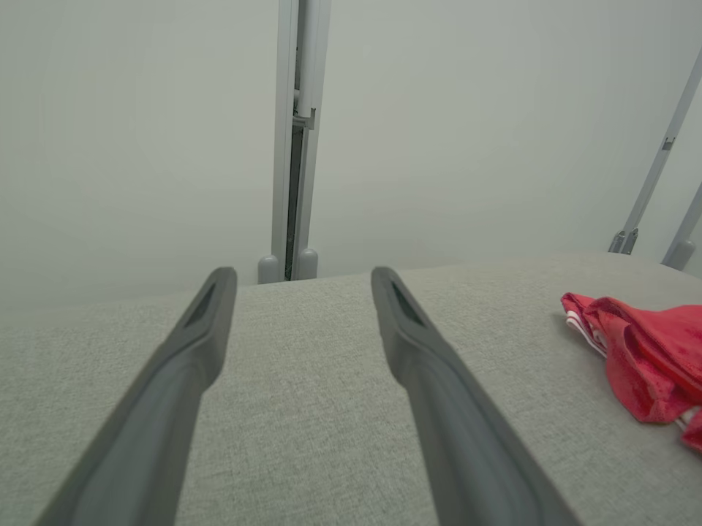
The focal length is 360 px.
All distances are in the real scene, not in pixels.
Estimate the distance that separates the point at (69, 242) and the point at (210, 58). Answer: Roughly 35 centimetres.
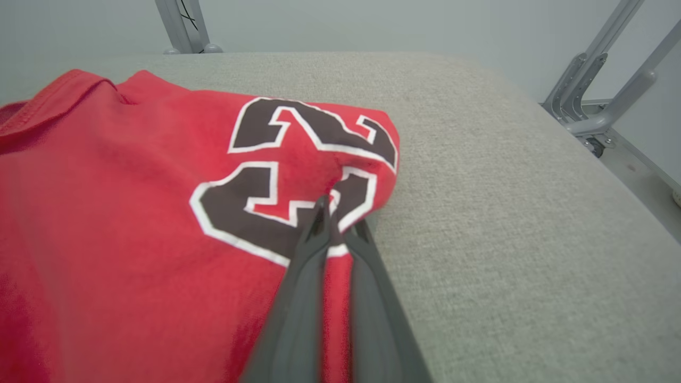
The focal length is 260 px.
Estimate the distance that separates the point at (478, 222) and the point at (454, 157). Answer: Roughly 5 centimetres.
